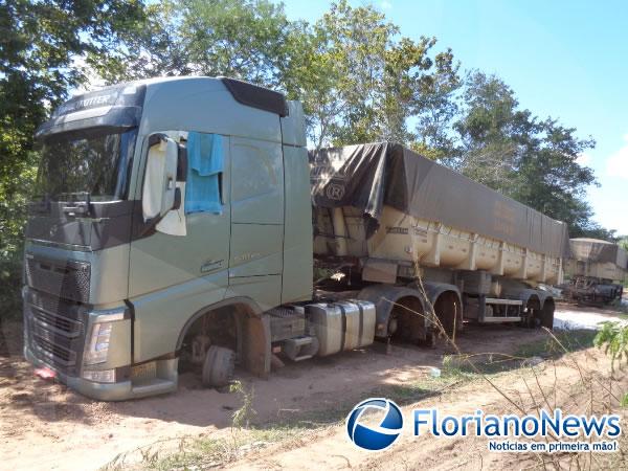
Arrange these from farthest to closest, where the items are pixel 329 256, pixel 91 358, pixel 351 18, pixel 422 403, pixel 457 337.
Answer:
pixel 351 18, pixel 457 337, pixel 329 256, pixel 422 403, pixel 91 358

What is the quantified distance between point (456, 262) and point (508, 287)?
10.6 feet

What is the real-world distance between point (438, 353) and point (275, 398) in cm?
379

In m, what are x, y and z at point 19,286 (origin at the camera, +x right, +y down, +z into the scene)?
(-4.80, 0.83, 7.98)

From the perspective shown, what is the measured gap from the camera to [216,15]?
13648 mm

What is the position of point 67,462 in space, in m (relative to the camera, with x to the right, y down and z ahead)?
(-1.81, 1.66, 3.59)

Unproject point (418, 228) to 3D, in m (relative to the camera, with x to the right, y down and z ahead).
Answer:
(1.60, -0.10, 7.53)

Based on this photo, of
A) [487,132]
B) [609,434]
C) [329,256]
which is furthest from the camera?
[487,132]

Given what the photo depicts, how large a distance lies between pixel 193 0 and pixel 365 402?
13015mm

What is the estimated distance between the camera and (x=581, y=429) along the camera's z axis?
136 inches

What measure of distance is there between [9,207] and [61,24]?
3.17m

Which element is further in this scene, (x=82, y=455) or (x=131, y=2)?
(x=131, y=2)

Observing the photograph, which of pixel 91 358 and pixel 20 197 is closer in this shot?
pixel 91 358

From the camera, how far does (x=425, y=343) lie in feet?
26.9

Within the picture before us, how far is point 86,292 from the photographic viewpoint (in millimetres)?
4309

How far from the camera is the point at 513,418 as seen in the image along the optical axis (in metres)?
3.88

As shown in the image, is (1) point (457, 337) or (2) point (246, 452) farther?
(1) point (457, 337)

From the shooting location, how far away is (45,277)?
15.9 feet

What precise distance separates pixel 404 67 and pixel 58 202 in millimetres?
11574

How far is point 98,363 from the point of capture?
428 centimetres

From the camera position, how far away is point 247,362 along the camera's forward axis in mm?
5707

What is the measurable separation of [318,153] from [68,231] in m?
4.41

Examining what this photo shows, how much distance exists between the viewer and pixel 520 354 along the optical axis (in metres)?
8.95
